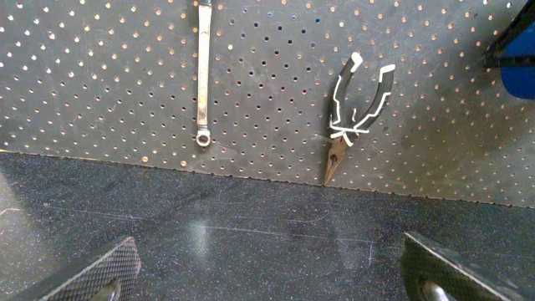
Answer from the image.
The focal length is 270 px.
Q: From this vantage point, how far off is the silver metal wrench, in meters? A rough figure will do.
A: Approximately 0.35m.
